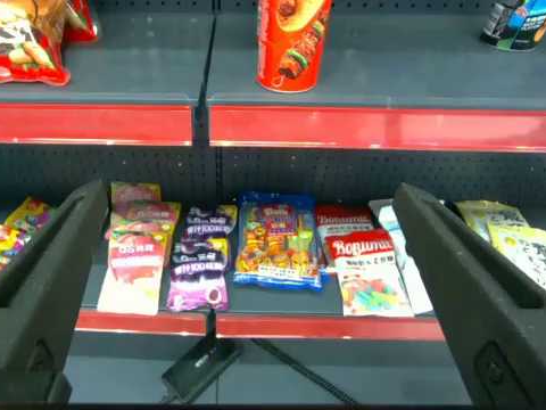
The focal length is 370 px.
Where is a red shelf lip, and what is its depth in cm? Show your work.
Position in the image: (246, 125)
Edge pixels: (398, 150), (399, 109)
Size in pixels = sqrt((399 - 398)^2 + (150 - 109)^2) = 41 px
True size: about 4.0 cm
Distance = focal length * true size / size in pixels = 370 * 4.0 / 41 = 36.1 cm
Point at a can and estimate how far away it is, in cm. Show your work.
Position in the image: (291, 18)
Edge pixels: (258, 46), (323, 46)
Size in pixels = 323 - 258 = 65 px
True size: about 6.3 cm
Distance = focal length * true size / size in pixels = 370 * 6.3 / 65 = 35.9 cm
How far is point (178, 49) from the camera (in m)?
0.474
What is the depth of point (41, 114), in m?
0.381
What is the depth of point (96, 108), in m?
0.376
